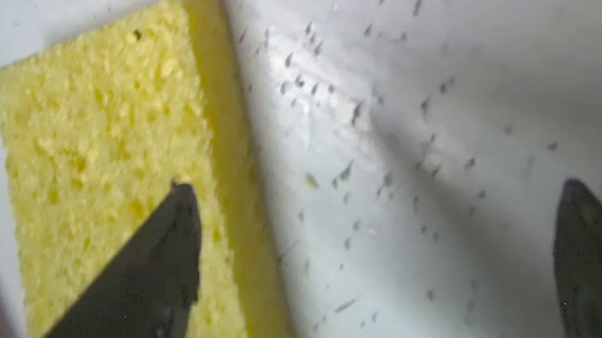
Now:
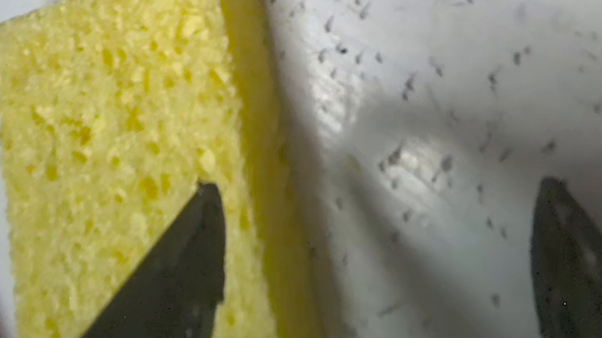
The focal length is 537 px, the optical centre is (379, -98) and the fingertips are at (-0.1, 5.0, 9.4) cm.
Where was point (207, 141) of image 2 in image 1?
[184, 167]
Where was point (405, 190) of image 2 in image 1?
[354, 203]
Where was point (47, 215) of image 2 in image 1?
[50, 235]
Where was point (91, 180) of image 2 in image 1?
[88, 203]
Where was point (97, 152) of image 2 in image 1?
[92, 179]
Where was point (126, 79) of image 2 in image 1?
[114, 115]
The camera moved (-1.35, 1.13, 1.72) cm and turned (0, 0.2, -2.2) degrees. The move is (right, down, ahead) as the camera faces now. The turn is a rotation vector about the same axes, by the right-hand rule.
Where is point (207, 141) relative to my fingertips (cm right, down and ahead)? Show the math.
Match in image 1: (184, 167)
Lens distortion: small
With the camera's turn undone = (184, 167) rotated by (0, -0.2, 2.2) degrees = (172, 160)
Shift in x = 172 - 207 = -35 px
Pixels from centre = 172 - 379 = -207 px
Depth = (focal length * move right - pixels from centre * move ahead) / shift = (537 * (-1.35) - (-207) * 1.72) / (-35) = (-724.95 - (-356.04)) / (-35) = -368.91 / (-35) = 10.5 cm
Right of the camera ≈ -3.4 cm
Down from the camera ≈ 4.4 cm
Offset = (right, down, depth) - fingertips = (-3.4, 4.4, 10.5) - (-0.1, 5.0, 9.4) = (-3.3, -0.6, 1.1) cm
Between the fingers? maybe
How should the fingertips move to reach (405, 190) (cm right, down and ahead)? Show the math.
Match in image 1: (354, 203)
Lens distortion: small
With the camera's turn undone = (354, 203) rotated by (0, -0.2, 2.2) degrees = (341, 202)
Shift in x = 341 - 405 = -64 px
Pixels from centre = 341 - 379 = -38 px
Depth = (focal length * move right - pixels from centre * move ahead) / shift = (537 * (-1.35) - (-38) * 1.72) / (-64) = (-724.95 - (-65.36)) / (-64) = -659.59 / (-64) = 10.3 cm
Right of the camera ≈ 0.5 cm
Down from the camera ≈ 5.2 cm
Offset = (right, down, depth) - fingertips = (0.5, 5.2, 10.3) - (-0.1, 5.0, 9.4) = (0.6, 0.2, 0.9) cm
Between the fingers? maybe
